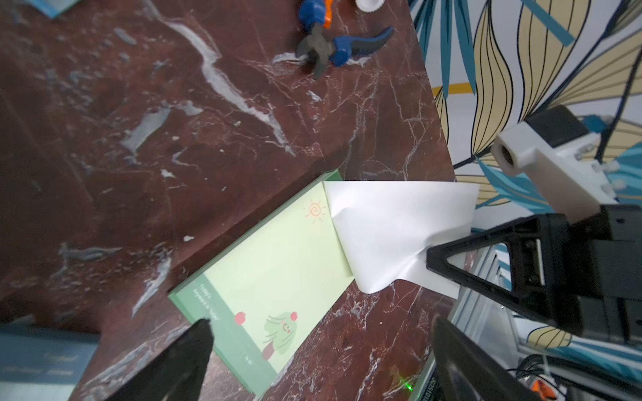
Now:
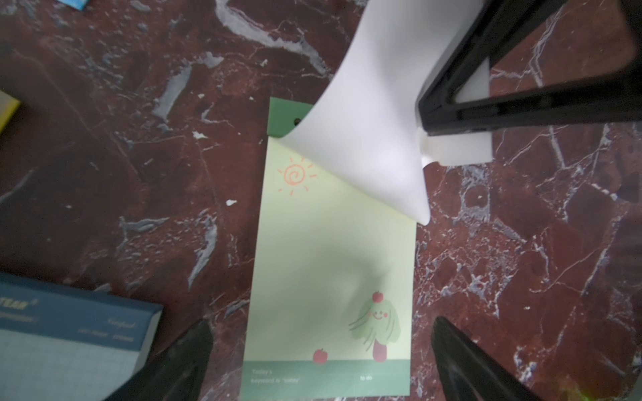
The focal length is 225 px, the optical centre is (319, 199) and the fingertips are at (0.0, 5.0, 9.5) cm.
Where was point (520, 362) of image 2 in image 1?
[372, 359]
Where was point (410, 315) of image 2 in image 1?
[306, 335]
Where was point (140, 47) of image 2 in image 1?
[118, 77]
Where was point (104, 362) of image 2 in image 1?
[30, 399]
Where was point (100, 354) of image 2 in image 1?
[27, 392]
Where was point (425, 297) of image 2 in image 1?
[325, 317]
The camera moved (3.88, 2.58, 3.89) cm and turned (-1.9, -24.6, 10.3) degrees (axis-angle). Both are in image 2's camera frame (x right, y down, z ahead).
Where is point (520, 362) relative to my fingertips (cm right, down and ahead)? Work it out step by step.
In image 1: (372, 359)
Lens distortion: small
Without the rotation = (372, 359) rotated by (1.9, 24.6, -10.3) degrees = (528, 364)
Shift in x = 528 − 520 = 8 px, too small to triangulate
Depth by eye ≈ 15.8 cm
Right of the camera ≈ 14.1 cm
Down from the camera ≈ 10.8 cm
Offset = (right, down, depth) − fingertips = (14.1, 10.8, 15.8) − (0.0, 5.0, 9.5) = (14.1, 5.8, 6.3) cm
Is that point where the fingertips would close? no
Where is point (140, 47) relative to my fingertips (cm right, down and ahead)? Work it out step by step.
In image 1: (118, 77)
Lens distortion: small
Without the rotation = (118, 77) rotated by (1.9, 24.6, -10.3) degrees = (234, 119)
Shift in x = 234 − 140 = 94 px
Pixels from centre = 234 − 319 = -85 px
Depth = (focal length × move right − pixels from centre × move ahead) ÷ shift = (225 × 3.88 − (-85) × 3.89) ÷ 94 = (873 − (-330.65)) ÷ 94 = 1203.65 ÷ 94 = 12.8 cm
Right of the camera ≈ -10.2 cm
Down from the camera ≈ -8.1 cm
Offset = (right, down, depth) − fingertips = (-10.2, -8.1, 12.8) − (0.0, 5.0, 9.5) = (-10.2, -13.1, 3.3) cm
Is that point where the fingertips would close? no
